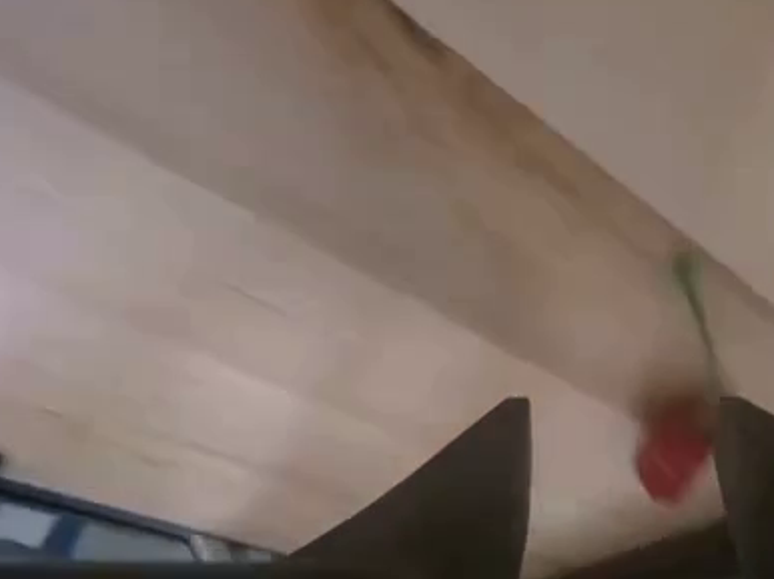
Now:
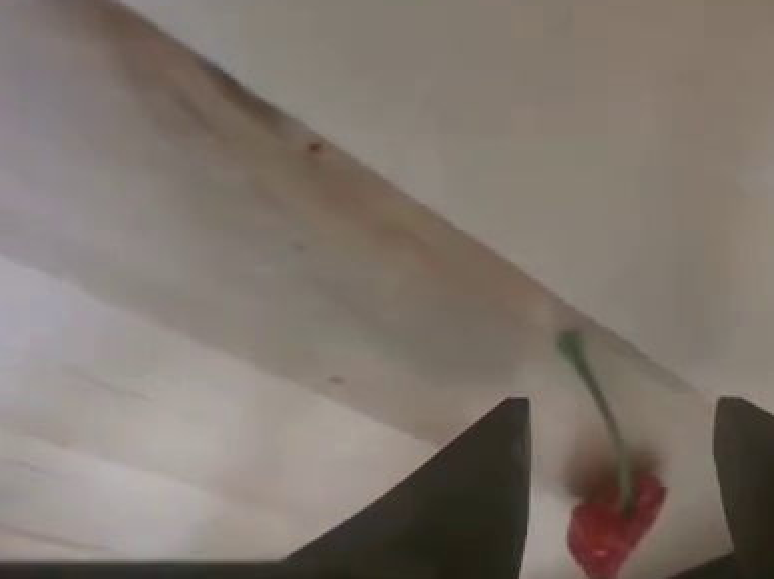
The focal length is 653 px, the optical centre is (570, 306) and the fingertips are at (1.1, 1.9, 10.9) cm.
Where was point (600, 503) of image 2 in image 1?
[677, 424]
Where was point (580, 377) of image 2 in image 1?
[682, 303]
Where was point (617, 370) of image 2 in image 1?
[721, 298]
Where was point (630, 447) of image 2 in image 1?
[719, 375]
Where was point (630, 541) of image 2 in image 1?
[699, 468]
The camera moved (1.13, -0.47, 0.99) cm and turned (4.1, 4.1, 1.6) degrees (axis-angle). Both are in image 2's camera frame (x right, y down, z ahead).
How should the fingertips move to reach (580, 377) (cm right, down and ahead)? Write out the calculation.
Match in image 1: (682, 303)
Lens distortion: small
Corrected for the turn = (682, 303) rotated by (-4.1, -4.1, -1.6) degrees = (635, 347)
Parallax in x = 635 − 580 = 55 px
Pixels from centre = 635 − 570 = 65 px
Depth = (focal length × move right − pixels from centre × move ahead) ÷ parallax = (653 × 1.13 − 65 × 0.99) ÷ 55 = (737.89 − 64.35) ÷ 55 = 673.54 ÷ 55 = 12.2 cm
Right of the camera = (x − centre x) × depth ÷ focal length = (580 − 570) × 12.2 ÷ 653 = 0.2 cm
Down from the camera = (y − centre y) × depth ÷ focal length = (377 − 306) × 12.2 ÷ 653 = 1.3 cm
Offset = (right, down, depth) − fingertips = (0.2, 1.3, 12.2) − (1.1, 1.9, 10.9) = (-0.9, -0.6, 1.3) cm
If I closed now, would that point be between the fingertips? maybe
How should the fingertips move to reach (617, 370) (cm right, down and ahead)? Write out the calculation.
Match in image 1: (721, 298)
Lens distortion: small
Corrected for the turn = (721, 298) rotated by (-4.1, -4.1, -1.6) degrees = (673, 341)
Parallax in x = 673 − 617 = 56 px
Pixels from centre = 673 − 570 = 103 px
Depth = (focal length × move right − pixels from centre × move ahead) ÷ parallax = (653 × 1.13 − 103 × 0.99) ÷ 56 = (737.89 − 101.97) ÷ 56 = 635.92 ÷ 56 = 11.4 cm
Right of the camera = (x − centre x) × depth ÷ focal length = (617 − 570) × 11.4 ÷ 653 = 0.8 cm
Down from the camera = (y − centre y) × depth ÷ focal length = (370 − 306) × 11.4 ÷ 653 = 1.1 cm
Offset = (right, down, depth) − fingertips = (0.8, 1.1, 11.4) − (1.1, 1.9, 10.9) = (-0.3, -0.8, 0.5) cm
If I closed now, would that point be between the fingertips? maybe
